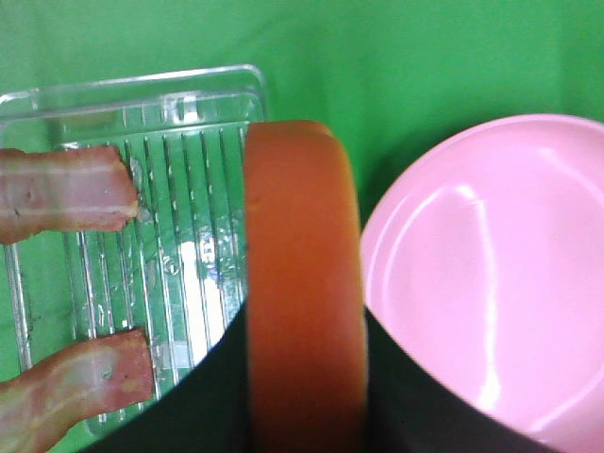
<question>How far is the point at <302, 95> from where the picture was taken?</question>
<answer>283 millimeters</answer>
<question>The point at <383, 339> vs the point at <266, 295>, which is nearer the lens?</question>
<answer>the point at <266, 295></answer>
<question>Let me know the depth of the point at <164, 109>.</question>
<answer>278 millimeters</answer>
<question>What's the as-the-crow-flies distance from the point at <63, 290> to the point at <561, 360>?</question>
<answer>307 millimeters</answer>
